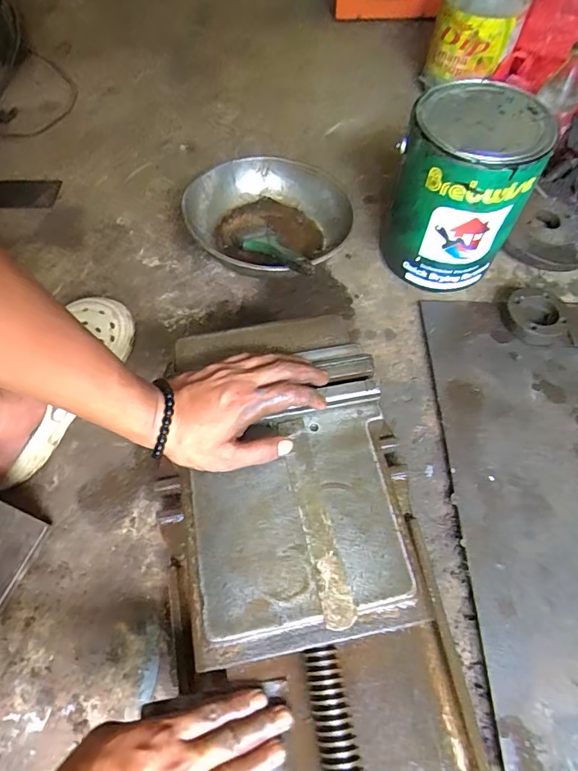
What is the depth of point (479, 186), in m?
0.516
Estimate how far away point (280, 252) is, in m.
0.590
